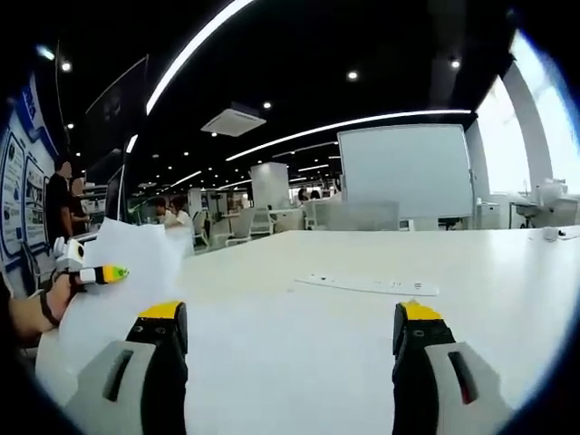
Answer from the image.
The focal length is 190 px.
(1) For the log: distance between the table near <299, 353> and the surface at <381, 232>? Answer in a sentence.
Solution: From the table near <299, 353> to the surface at <381, 232> it is 775 mm.
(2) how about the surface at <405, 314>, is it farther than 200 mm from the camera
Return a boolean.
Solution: False
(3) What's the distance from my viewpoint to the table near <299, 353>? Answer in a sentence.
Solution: Measured from the camera, the table near <299, 353> is 181 mm away.
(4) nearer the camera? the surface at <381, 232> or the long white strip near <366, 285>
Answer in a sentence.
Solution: Checking the surface at <381, 232> against the long white strip near <366, 285>, the one with less depth is the long white strip near <366, 285>.
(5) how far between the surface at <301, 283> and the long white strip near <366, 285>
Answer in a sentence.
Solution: Between the surface at <301, 283> and the long white strip near <366, 285>, the distance is 136 mm.
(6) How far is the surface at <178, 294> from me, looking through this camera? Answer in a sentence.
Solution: The estimated depth of the surface at <178, 294> from the camera is 342 mm.
